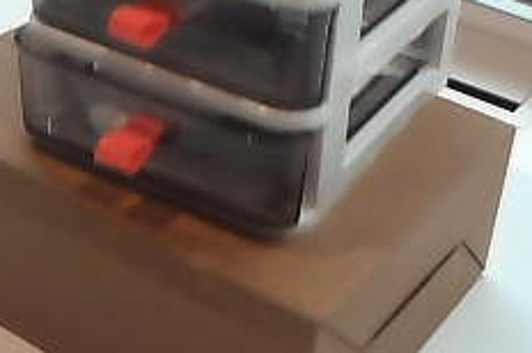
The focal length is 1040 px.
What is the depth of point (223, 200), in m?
0.39
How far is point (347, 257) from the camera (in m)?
0.39
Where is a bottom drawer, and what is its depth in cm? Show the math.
Location: (239, 175)
Endpoints: (21, 87), (303, 189)
Span in pixels = √((303 - 21)² + (189 - 87)²) = 300 px
True span ≈ 12.1 cm
Depth = focal length × true span / span in pixels = 1040 × 12.1 / 300 = 41.9 cm
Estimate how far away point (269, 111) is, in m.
0.37
